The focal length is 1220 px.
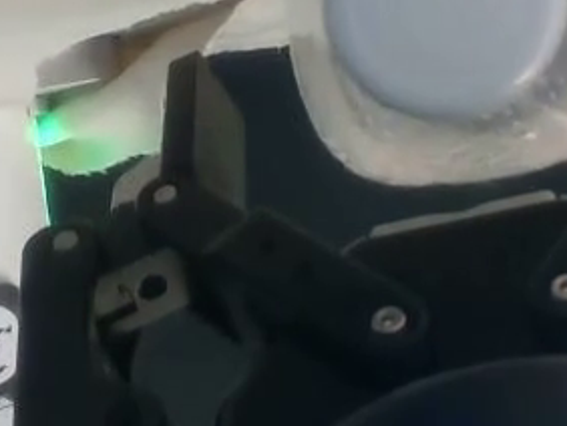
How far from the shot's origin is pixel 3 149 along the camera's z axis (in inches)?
22.63

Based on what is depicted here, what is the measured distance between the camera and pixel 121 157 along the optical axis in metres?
0.645

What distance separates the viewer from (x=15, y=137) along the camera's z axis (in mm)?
589

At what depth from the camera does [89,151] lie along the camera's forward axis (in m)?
0.653
